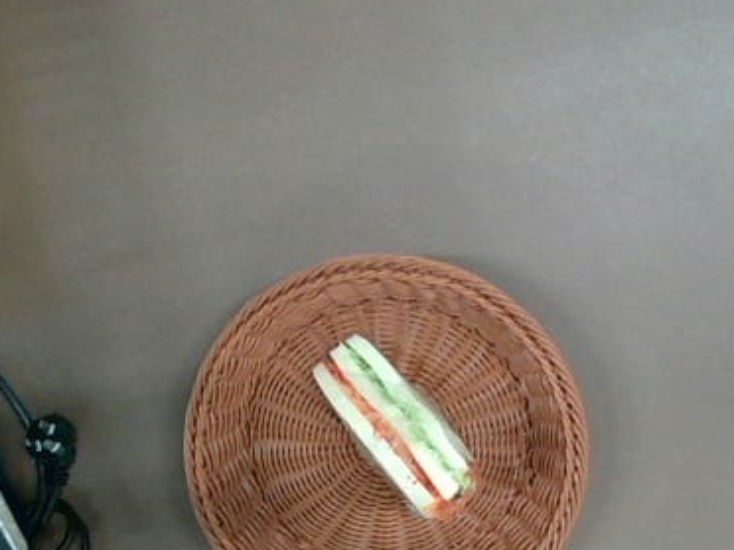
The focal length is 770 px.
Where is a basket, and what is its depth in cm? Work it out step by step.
Position in the image: (275, 527)
Edges: (184, 449), (587, 449)
Apparent span = 587 - 184 = 403 px
Actual span ≈ 28.7 cm
Distance from the camera = focal length * actual span / apparent span = 770 * 28.7 / 403 = 54.8 cm
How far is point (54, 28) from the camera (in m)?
0.566
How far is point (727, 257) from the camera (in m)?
0.584
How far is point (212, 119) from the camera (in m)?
0.574
